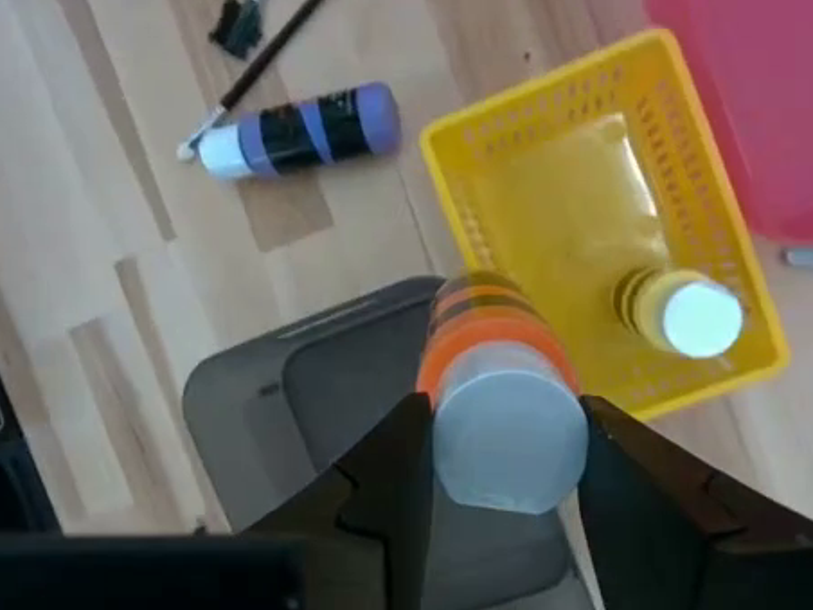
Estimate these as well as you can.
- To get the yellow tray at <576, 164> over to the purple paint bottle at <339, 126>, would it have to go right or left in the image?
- left
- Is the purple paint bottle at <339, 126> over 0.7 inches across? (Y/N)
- Y
